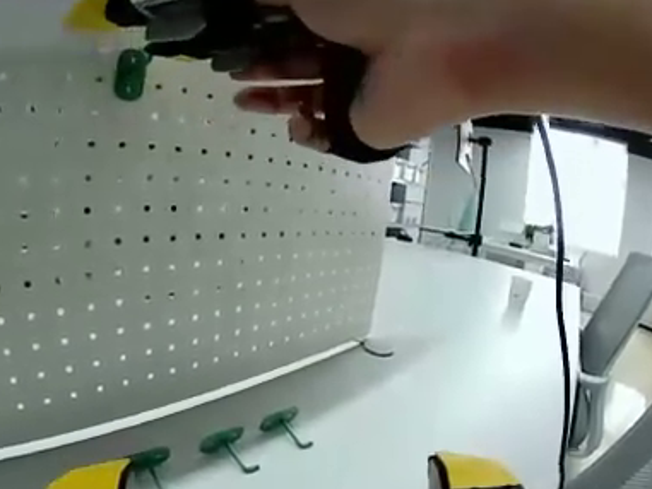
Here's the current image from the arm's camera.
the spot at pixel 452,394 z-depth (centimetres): 43
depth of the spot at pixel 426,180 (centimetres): 490
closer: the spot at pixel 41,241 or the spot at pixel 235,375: spot at pixel 41,241
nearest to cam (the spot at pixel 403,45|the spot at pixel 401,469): spot at pixel 403,45
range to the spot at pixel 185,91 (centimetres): 27
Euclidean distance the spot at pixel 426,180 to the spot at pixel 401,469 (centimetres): 494
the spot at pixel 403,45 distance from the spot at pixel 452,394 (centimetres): 44
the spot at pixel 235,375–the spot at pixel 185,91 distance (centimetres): 30
